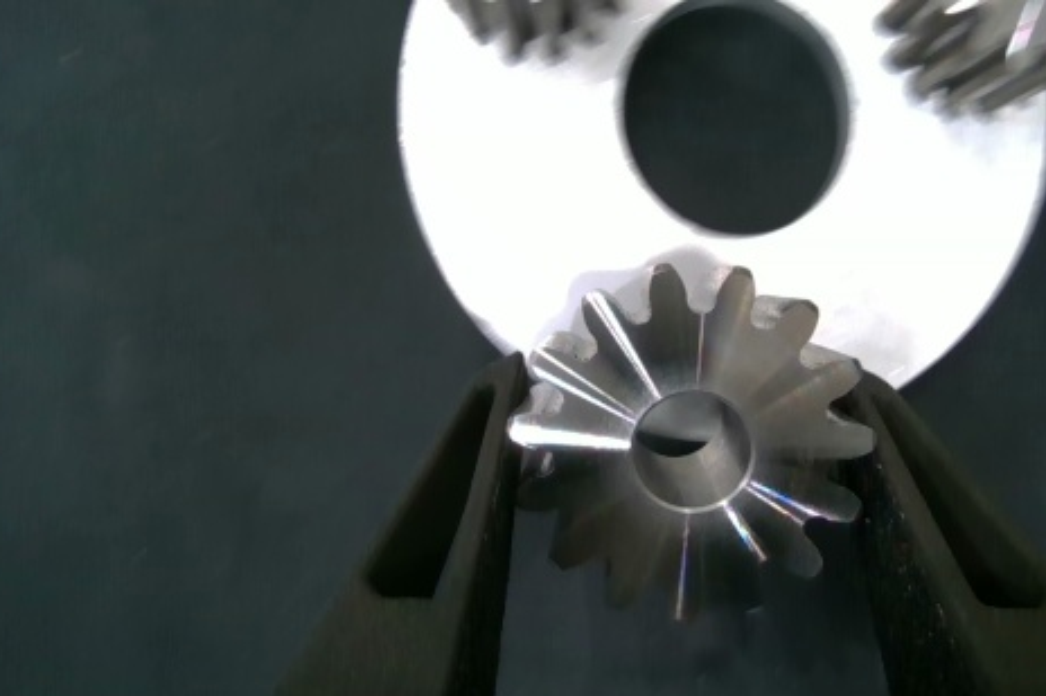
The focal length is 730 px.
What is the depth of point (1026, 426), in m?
0.176
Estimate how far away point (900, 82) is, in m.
0.158
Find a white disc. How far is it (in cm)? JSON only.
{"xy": [548, 224], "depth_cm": 15.6}
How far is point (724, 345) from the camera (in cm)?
10.0
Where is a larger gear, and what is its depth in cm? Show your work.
Position in the image: (668, 485)
Endpoints: (656, 269), (725, 602)
Size in pixels = √((725 − 656)² + (602 − 269)²) = 340 px
Physical size ≈ 4.8 cm
Distance from the camera = focal length × physical size / size in pixels = 730 × 4.8 / 340 = 10.3 cm
